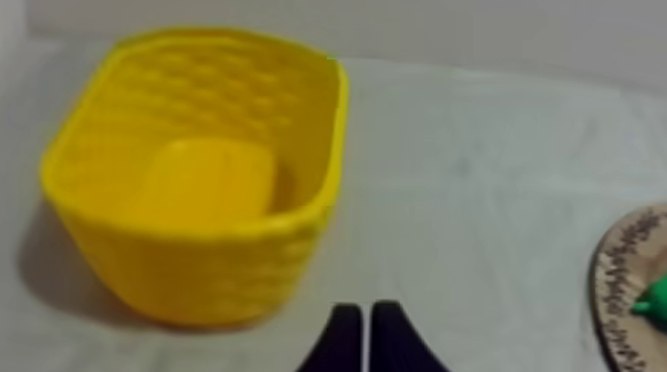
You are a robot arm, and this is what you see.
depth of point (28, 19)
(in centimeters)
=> 65.4 centimeters
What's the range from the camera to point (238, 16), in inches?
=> 26.5 inches
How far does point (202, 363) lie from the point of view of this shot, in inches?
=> 15.1 inches
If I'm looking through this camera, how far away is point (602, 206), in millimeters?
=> 549 millimeters
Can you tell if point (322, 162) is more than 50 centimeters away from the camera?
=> No
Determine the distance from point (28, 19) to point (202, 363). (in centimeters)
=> 52.2 centimeters
